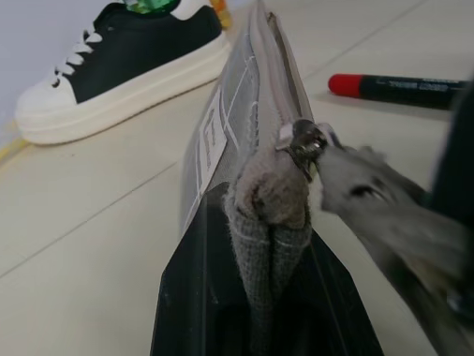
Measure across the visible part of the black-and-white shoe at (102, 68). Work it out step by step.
Physical span ≈ 24.6 cm
Endpoints: (16, 108), (216, 16)
Span in pixels = √((216 - 16)² + (108 - 16)²) = 220 px
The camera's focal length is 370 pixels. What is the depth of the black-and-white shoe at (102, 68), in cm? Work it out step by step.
Depth = focal length · physical span / span in pixels = 370 · 24.6 / 220 = 41.4 cm
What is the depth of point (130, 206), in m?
0.27
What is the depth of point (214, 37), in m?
0.41
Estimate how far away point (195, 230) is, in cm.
7.2
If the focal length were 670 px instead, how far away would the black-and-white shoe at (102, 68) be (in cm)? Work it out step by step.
Depth = focal length · physical span / span in pixels = 670 · 24.6 / 220 = 74.9 cm
